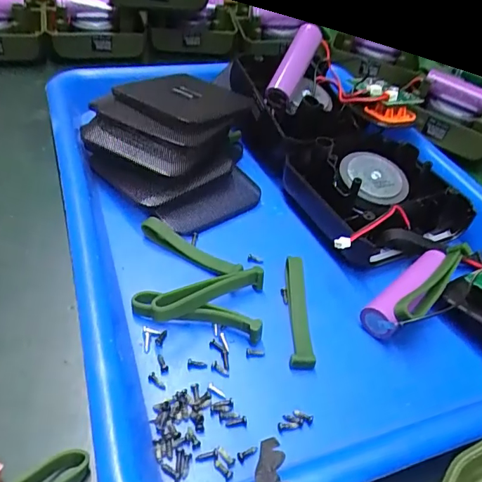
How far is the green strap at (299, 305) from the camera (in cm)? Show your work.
Endpoints: (296, 256), (303, 369)
Actual span: about 5.8 cm
Span in pixels = sqrt((303 - 296)^2 + (369 - 256)^2) = 113 px
Focal length: about 460 px
Distance from the camera = focal length * actual span / span in pixels = 460 * 5.8 / 113 = 23.6 cm
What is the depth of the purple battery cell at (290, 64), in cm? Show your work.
Endpoints: (316, 25), (272, 104)
Actual span: about 6.6 cm
Span in pixels = sqrt((316 - 272)^2 + (104 - 25)^2) = 90 px
Distance from the camera = focal length * actual span / span in pixels = 460 * 6.6 / 90 = 33.7 cm
